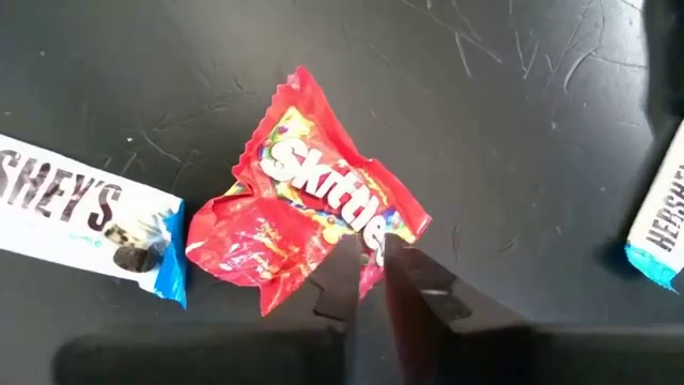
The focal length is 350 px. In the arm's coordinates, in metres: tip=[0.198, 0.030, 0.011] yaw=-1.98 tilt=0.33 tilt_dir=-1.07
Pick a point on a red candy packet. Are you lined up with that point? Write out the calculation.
Red candy packet: at (312, 194)
Spot straight below the gripper: (373, 249)
Gap right in the picture ≈ -0.019 m
Gap up in the picture ≈ 0.018 m
Picture right, in the arm's axes = (cos(yaw), sin(yaw)) = (cos(-1.98), sin(-1.98)) = (-0.398, -0.917)
Picture up, in the arm's axes = (-sin(yaw), cos(yaw)) = (0.917, -0.398)
Move = gap right × picture right + gap up × picture up = -0.019 × (-0.398, -0.917) + 0.018 × (0.917, -0.398) = (0.024, 0.010) m
New position = tip + move = (0.198, 0.030) + (0.024, 0.010) = (0.222, 0.040) m
Length of the move = √(0.024² + 0.010²) = 0.026 m
Lined up (within 0.02 m)? 0.026 ≥ 0.02, so no
